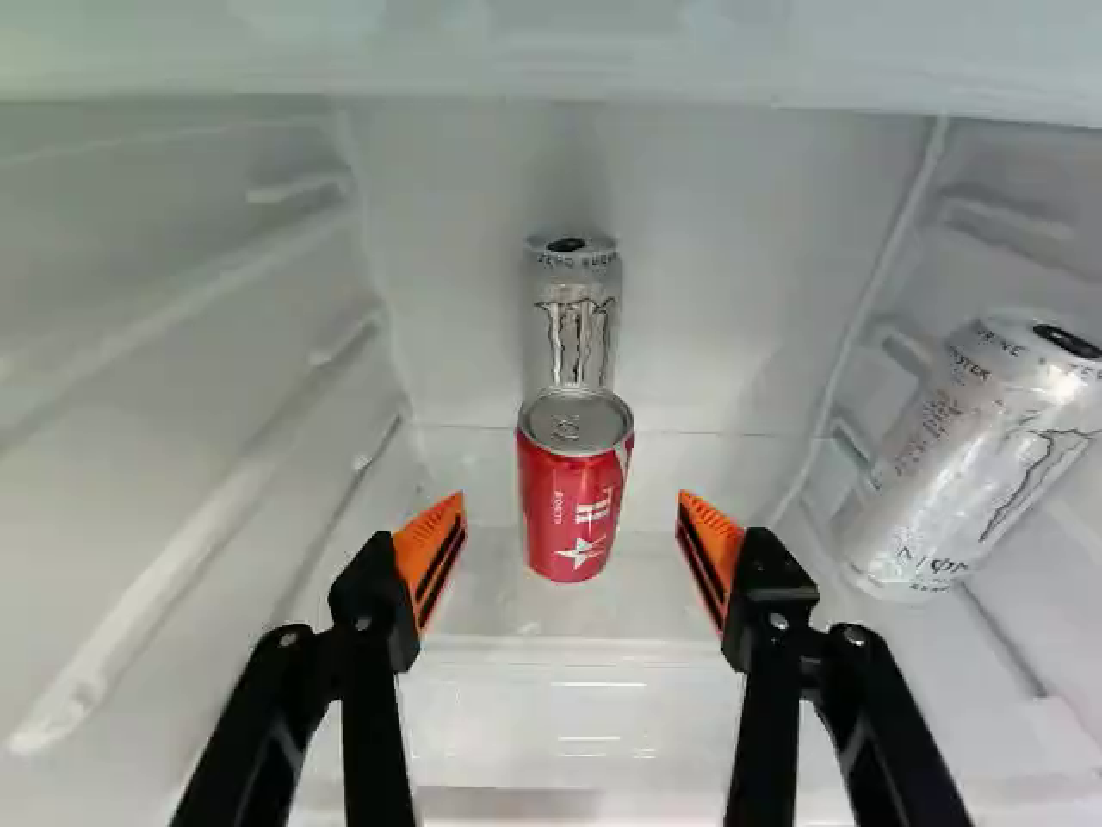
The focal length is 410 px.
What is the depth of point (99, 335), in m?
0.128
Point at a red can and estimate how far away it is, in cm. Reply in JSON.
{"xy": [575, 431], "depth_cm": 18.1}
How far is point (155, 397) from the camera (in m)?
0.149
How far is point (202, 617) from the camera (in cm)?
17.1
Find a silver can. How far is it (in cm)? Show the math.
Position in the image: (572, 297)
Opposite edges: (524, 315), (617, 315)
Size in pixels = 617 - 524 = 93 px
Real size ~ 5.7 cm
Distance from the camera = focal length * real size / size in pixels = 410 * 5.7 / 93 = 25.1 cm
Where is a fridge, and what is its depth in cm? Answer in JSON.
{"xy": [269, 207], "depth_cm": 20.0}
